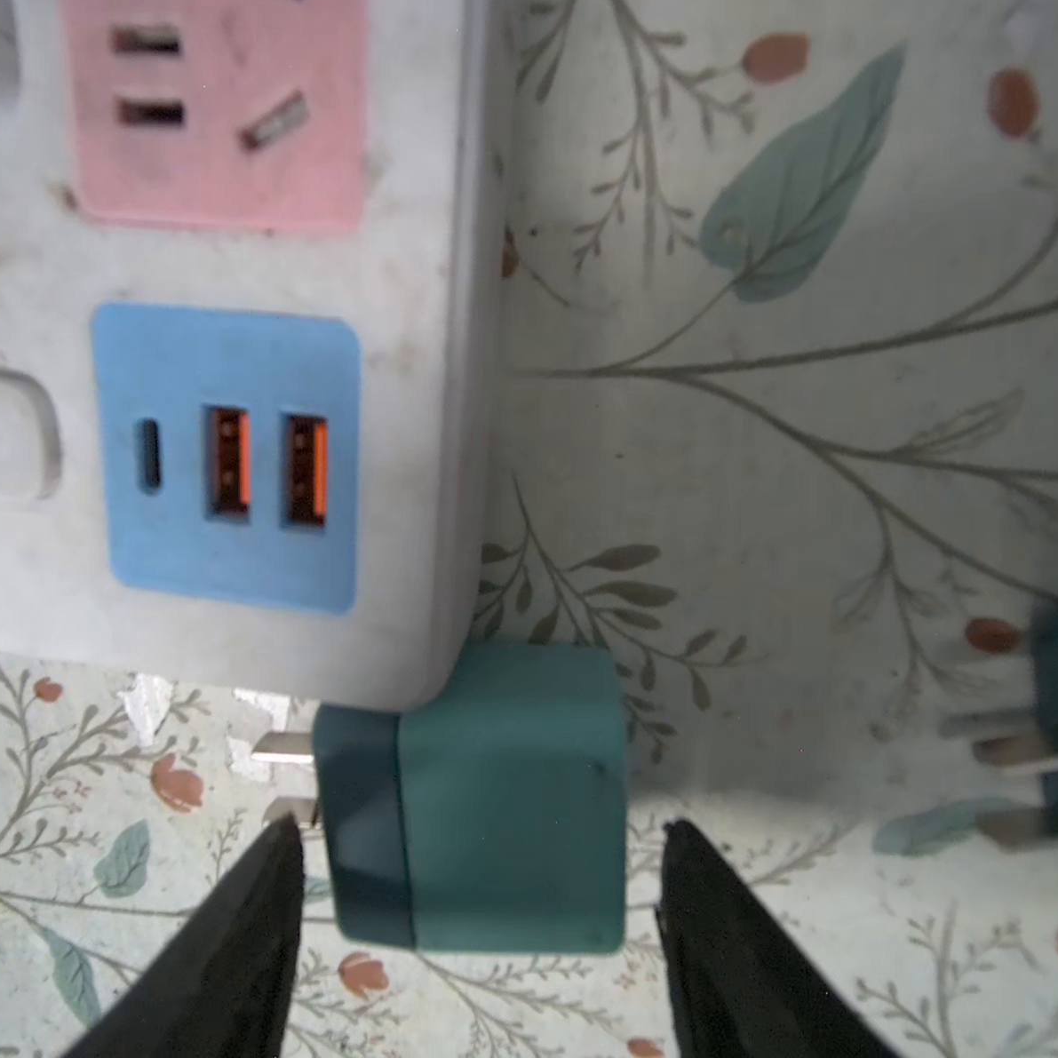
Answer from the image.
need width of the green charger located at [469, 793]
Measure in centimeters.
4.4 cm.

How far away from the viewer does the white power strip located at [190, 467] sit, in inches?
3.0 in.

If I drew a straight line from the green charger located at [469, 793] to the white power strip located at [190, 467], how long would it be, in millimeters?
55 mm.

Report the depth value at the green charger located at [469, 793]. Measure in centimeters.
8.4 cm.

